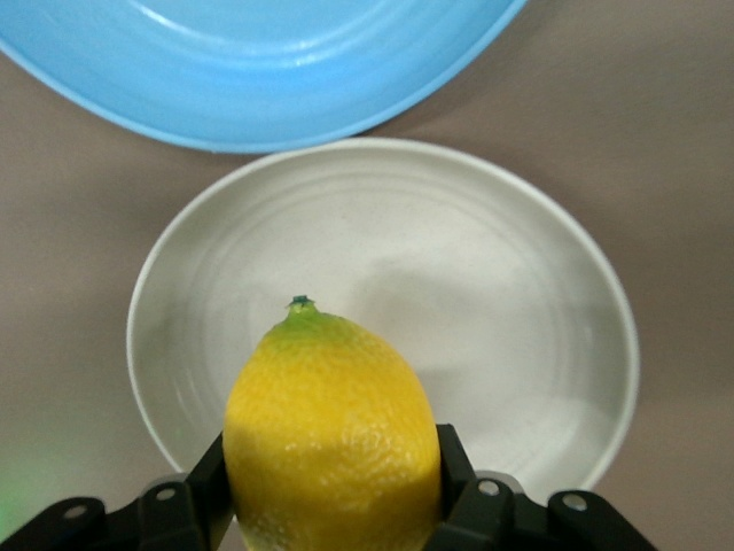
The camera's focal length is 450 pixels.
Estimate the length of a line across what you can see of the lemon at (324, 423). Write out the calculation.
Physical size ≈ 6.1 cm
Opposite edges: (224, 423), (434, 423)
Apparent size = 434 − 224 = 210 px
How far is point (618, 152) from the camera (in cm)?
16.8
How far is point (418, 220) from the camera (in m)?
0.183
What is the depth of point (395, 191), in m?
0.177
